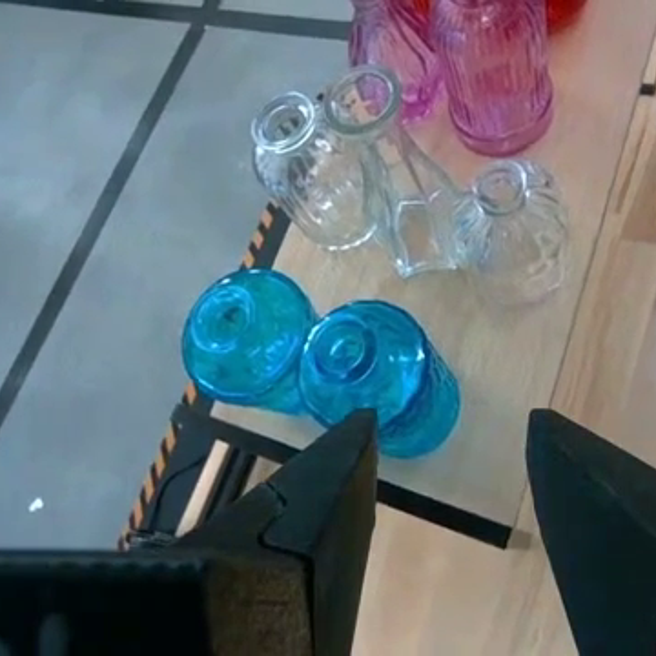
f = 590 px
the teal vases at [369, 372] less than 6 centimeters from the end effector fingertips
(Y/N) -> N
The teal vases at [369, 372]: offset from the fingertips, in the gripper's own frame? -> 2.6 centimeters left / 4.4 centimeters down / 12.9 centimeters forward
